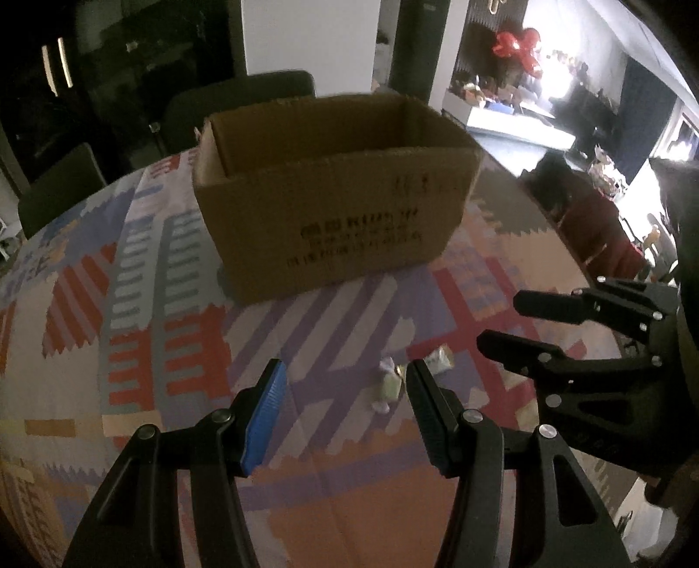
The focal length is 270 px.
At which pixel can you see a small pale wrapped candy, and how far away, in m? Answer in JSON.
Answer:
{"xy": [390, 385], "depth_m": 0.231}

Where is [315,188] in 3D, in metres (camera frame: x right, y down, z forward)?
(-0.020, -0.072, 0.167)

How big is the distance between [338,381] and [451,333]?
0.128 meters

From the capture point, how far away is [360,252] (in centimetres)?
24.7

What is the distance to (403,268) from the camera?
0.303m

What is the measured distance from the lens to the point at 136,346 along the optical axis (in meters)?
0.235

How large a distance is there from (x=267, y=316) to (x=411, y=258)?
0.541ft

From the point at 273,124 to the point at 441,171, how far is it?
0.181 metres

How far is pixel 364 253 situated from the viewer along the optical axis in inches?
9.90

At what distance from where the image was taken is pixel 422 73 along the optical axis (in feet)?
6.618

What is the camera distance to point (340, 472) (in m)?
0.198

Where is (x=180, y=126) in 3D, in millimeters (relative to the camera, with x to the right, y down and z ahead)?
(-382, -393, 435)

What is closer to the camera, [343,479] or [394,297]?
[343,479]

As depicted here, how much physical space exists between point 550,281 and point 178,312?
497 millimetres

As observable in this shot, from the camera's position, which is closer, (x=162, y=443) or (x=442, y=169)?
(x=162, y=443)

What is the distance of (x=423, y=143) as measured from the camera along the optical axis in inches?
10.35

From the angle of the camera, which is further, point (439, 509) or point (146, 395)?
point (146, 395)

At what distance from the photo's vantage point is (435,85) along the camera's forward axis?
74.08 inches
